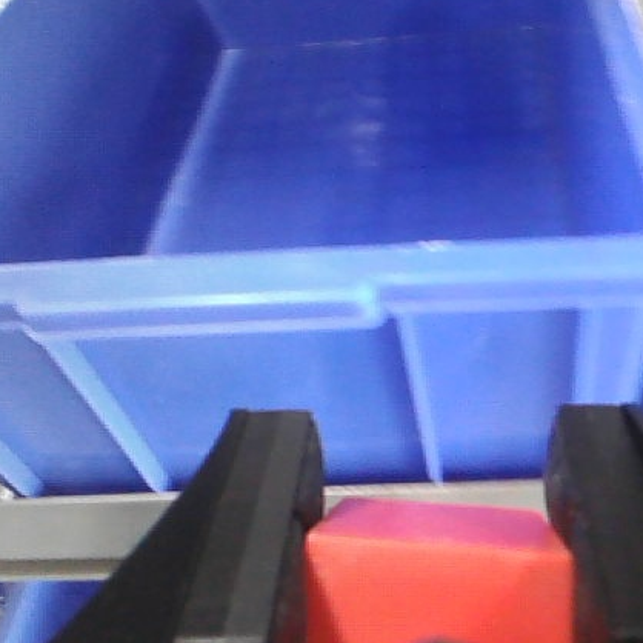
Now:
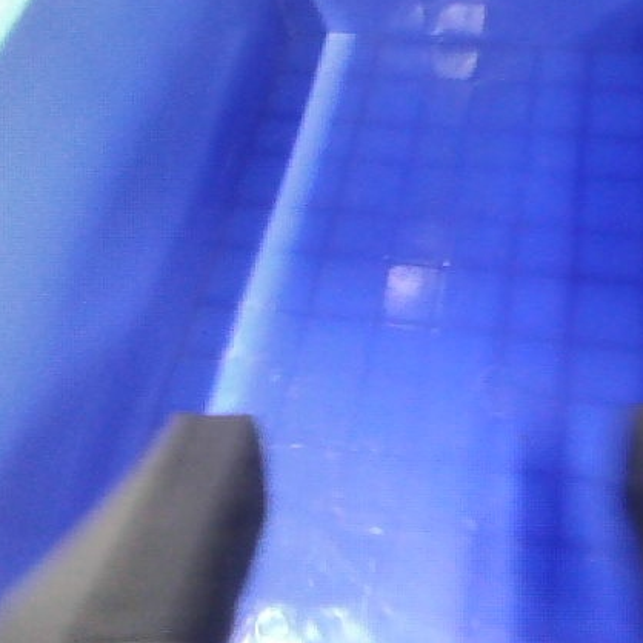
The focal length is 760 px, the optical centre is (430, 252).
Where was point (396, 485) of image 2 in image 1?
[277, 247]
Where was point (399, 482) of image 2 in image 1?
[279, 246]
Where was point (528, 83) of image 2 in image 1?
[358, 62]
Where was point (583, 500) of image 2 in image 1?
[392, 236]
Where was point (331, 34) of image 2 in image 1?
[229, 50]
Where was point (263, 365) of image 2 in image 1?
[189, 208]
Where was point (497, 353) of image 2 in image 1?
[340, 182]
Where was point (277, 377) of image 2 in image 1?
[199, 212]
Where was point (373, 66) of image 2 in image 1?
[257, 65]
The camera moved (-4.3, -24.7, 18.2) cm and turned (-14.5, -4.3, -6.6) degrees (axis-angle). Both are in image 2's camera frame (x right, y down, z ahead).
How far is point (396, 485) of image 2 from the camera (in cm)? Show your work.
Same point in image 1: (277, 247)
Lens distortion: small
Corrected for the turn = (277, 247) rotated by (14.5, 4.3, 6.6) degrees = (344, 37)
Parallax in y = 37 - 485 = -448 px
Pixels from centre = 37 - 252 = -215 px
Depth = (focal length * move down - pixels from centre * move ahead) / parallax = (760 * (-24.7) - (-215) * 18.2) / (-448) = (-18772 - (-3913)) / (-448) = -14859 / (-448) = 33.2 cm
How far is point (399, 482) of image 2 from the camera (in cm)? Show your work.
Same point in image 1: (279, 246)
Lens distortion: small
Corrected for the turn = (279, 246) rotated by (14.5, 4.3, 6.6) degrees = (346, 36)
Parallax in y = 36 - 482 = -446 px
Pixels from centre = 36 - 252 = -216 px
Depth = (focal length * move down - pixels from centre * move ahead) / parallax = (760 * (-24.7) - (-216) * 18.2) / (-446) = (-18772 - (-3931.2)) / (-446) = -14840.8 / (-446) = 33.3 cm
